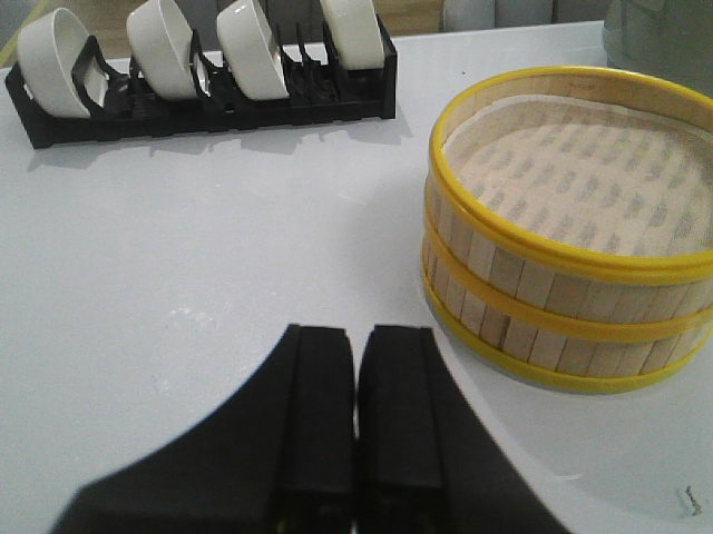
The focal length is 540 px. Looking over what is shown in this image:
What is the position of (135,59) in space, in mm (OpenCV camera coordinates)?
(-245, -202, 607)

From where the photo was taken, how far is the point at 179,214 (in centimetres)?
52.0

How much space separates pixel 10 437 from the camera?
35.3cm

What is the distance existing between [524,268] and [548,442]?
11.9cm

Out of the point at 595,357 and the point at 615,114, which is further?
the point at 615,114

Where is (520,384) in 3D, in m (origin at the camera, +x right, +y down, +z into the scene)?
(0.113, 0.098, 0.379)

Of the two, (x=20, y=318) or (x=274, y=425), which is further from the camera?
(x=20, y=318)

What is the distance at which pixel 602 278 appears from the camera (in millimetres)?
294

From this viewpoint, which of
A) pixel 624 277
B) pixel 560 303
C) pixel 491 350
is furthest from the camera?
pixel 491 350

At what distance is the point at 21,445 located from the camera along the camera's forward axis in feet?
1.145

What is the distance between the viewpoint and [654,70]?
0.653 metres

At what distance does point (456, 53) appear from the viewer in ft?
2.558

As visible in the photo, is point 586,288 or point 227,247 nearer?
point 586,288

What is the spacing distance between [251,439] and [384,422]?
0.020 meters

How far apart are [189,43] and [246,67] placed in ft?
0.354

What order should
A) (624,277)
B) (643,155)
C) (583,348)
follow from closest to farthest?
(624,277), (583,348), (643,155)

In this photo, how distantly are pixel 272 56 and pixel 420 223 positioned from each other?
0.245 meters

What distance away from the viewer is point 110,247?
1.591ft

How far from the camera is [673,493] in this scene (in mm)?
324

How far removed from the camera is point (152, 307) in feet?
1.422

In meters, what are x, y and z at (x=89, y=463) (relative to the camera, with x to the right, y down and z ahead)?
(-0.165, 0.137, 0.340)

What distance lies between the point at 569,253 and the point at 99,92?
1.822ft

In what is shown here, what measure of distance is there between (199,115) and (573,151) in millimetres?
398
